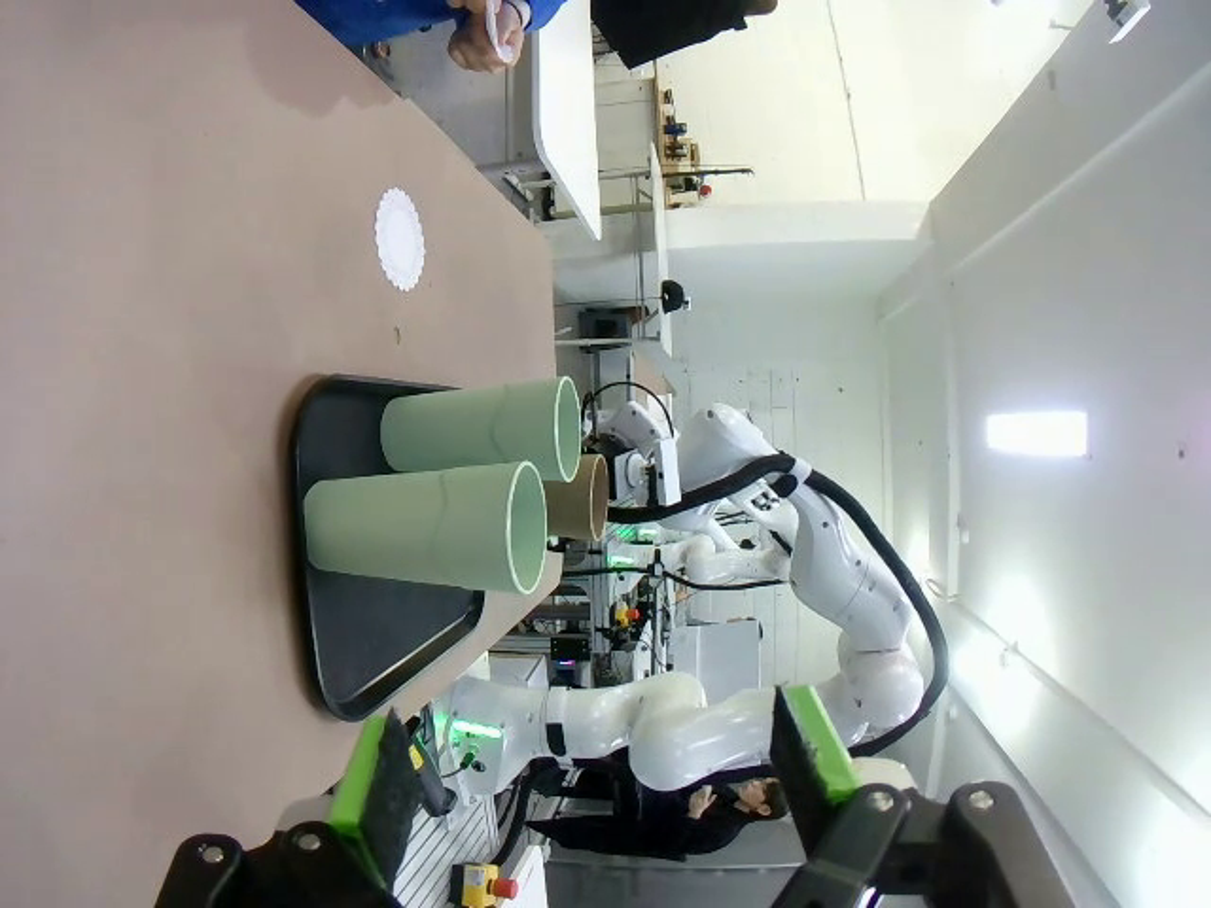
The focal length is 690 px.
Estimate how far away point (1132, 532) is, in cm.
207.2
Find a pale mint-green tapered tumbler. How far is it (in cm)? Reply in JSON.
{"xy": [468, 524], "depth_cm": 40.7}
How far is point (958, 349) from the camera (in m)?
3.835
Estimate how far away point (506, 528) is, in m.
0.402
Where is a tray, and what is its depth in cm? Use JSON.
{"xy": [371, 628], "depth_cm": 53.3}
